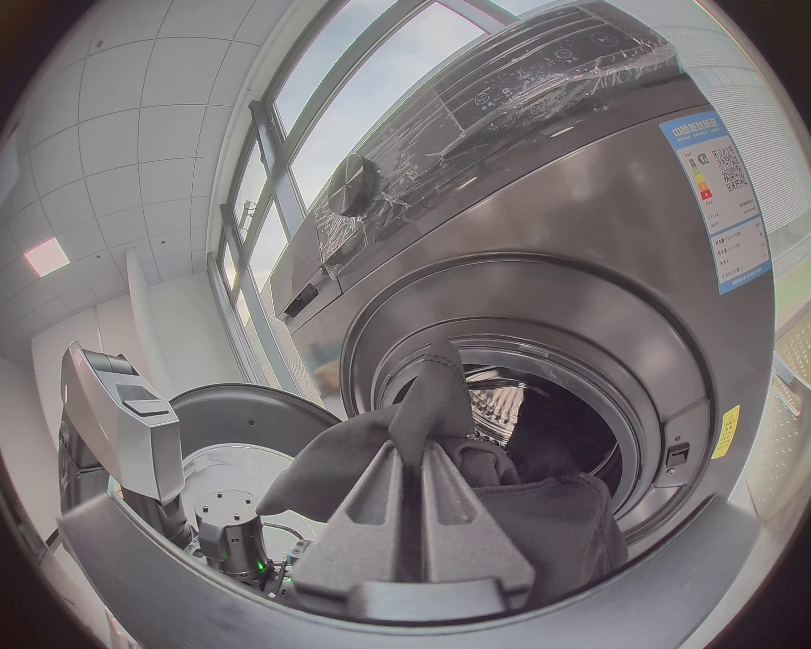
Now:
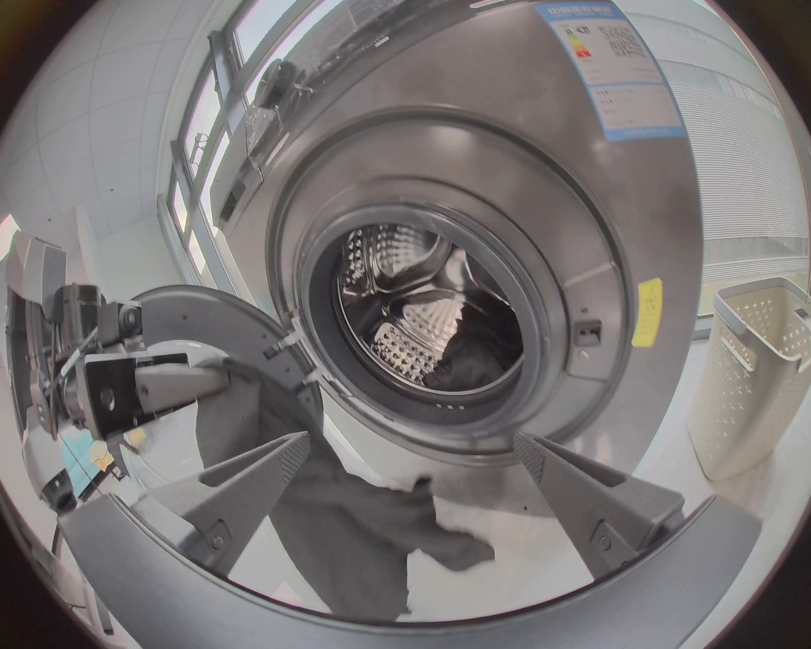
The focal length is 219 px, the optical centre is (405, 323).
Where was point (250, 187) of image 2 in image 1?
[324, 295]
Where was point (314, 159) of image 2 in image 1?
[408, 285]
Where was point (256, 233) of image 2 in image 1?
[329, 340]
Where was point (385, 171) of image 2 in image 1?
[498, 313]
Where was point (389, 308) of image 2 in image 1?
hidden
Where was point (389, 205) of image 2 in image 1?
[501, 349]
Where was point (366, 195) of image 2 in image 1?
[473, 334]
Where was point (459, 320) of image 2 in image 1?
[525, 406]
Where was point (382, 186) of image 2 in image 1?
[493, 327]
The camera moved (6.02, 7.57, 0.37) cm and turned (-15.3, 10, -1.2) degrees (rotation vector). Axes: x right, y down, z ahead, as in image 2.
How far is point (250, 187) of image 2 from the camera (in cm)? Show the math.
In image 1: (324, 295)
Lens distortion: too large to triangulate
Estimated depth ≈ 22.6 cm
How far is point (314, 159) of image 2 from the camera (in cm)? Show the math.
In image 1: (408, 285)
Lens distortion: too large to triangulate
Estimated depth ≈ 17.4 cm
